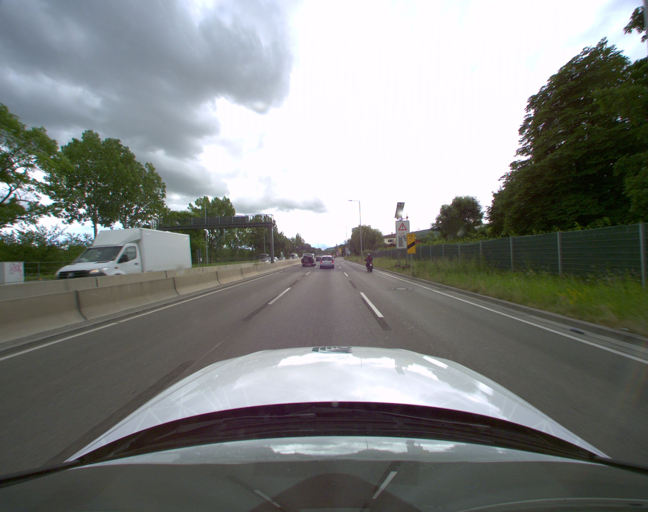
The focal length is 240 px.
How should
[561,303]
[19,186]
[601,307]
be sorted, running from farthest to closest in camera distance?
1. [19,186]
2. [561,303]
3. [601,307]

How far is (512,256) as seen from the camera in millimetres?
12079

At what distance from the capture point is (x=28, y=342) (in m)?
4.33

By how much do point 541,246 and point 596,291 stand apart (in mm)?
4881

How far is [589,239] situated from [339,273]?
1464 cm

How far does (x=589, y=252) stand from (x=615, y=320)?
5.35m

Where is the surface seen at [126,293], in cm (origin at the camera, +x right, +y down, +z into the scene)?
(-596, 113, 716)

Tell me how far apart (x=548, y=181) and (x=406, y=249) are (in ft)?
29.2

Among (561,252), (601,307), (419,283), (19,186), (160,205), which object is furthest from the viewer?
(160,205)

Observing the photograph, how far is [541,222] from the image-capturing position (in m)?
17.3

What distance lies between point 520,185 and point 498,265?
6389 millimetres

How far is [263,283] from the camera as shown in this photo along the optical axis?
1368 cm

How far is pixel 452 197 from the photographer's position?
32.6 m

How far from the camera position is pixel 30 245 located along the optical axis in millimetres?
25651

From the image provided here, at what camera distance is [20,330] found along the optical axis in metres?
4.61

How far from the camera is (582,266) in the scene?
8701 mm

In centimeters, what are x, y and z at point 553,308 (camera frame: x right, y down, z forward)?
(547, 129, 590)

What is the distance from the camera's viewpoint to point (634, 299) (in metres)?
4.67

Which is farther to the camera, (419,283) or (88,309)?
(419,283)

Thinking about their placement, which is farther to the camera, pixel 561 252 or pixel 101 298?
pixel 561 252

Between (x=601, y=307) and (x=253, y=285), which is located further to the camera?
(x=253, y=285)

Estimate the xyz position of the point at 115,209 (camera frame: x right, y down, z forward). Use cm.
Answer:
(-2931, -610, 3334)

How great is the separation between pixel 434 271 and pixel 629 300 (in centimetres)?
879
